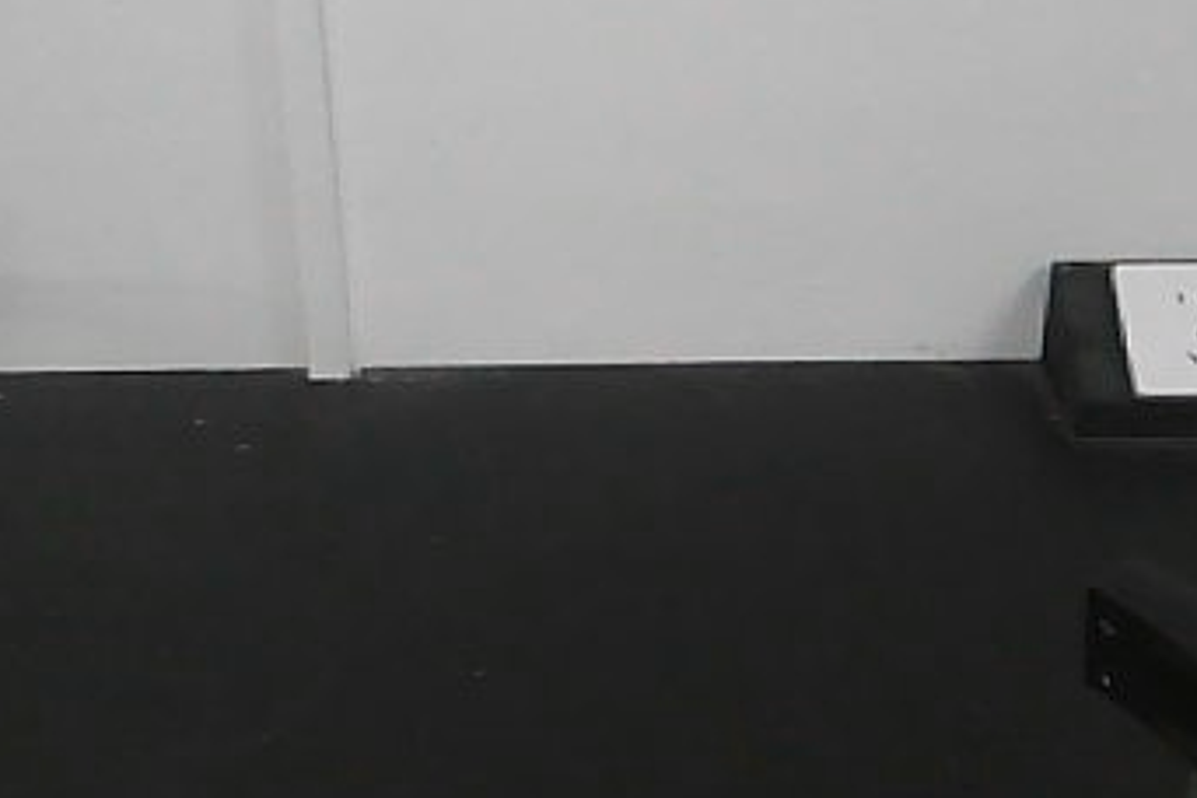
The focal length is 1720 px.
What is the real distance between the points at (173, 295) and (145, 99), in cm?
12.3
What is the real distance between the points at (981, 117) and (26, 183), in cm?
55.6
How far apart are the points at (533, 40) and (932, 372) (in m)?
0.313
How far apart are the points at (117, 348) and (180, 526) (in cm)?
18.8
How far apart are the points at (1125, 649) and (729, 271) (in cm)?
74.7
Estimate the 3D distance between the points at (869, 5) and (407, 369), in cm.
35.2
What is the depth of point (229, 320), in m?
1.039
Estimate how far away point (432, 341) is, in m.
1.049
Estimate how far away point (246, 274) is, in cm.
102.5
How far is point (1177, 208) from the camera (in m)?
1.018
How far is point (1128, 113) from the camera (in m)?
0.992
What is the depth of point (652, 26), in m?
0.966
